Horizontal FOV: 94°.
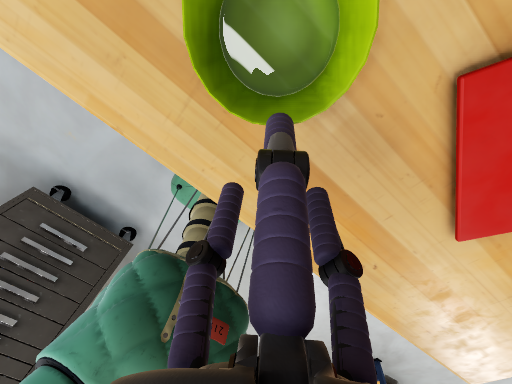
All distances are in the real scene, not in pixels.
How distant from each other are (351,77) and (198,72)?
0.338 ft

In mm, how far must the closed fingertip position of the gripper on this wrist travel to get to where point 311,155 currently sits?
146

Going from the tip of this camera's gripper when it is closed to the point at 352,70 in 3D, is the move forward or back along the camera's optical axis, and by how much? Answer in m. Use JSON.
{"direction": "forward", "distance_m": 0.027}

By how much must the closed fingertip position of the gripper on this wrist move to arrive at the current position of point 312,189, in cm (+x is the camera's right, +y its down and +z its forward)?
(2.3, 0.2, 1.1)

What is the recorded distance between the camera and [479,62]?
20.3 centimetres

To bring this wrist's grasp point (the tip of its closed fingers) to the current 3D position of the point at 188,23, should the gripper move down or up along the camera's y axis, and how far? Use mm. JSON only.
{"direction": "up", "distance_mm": 103}

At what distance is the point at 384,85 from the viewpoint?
0.719ft

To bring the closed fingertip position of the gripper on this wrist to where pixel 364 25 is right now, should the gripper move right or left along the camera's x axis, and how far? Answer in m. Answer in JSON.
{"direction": "right", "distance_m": 0.058}

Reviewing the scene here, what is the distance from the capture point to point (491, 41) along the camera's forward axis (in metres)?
0.195

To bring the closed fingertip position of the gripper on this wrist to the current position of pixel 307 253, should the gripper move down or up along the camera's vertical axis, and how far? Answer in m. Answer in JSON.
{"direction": "down", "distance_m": 0.017}

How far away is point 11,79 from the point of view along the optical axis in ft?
3.912

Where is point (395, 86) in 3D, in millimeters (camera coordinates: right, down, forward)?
(129, -97, 219)

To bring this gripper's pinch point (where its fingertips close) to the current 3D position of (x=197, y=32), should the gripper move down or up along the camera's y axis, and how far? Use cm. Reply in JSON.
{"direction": "up", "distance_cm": 10.5}

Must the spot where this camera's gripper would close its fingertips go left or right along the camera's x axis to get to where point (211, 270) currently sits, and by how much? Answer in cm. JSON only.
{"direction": "left", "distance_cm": 3.1}

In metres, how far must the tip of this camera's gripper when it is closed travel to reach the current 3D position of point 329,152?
0.151

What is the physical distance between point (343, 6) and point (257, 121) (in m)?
0.101

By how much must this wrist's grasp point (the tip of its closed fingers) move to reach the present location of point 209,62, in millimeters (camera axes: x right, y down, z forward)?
(-46, -93, 47)

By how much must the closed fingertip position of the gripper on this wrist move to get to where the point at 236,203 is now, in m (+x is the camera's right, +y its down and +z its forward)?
(-0.022, 0.010, 0.004)

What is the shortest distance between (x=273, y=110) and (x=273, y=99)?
21 mm

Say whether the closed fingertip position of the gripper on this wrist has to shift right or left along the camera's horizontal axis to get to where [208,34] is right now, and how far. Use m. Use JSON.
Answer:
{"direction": "left", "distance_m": 0.046}
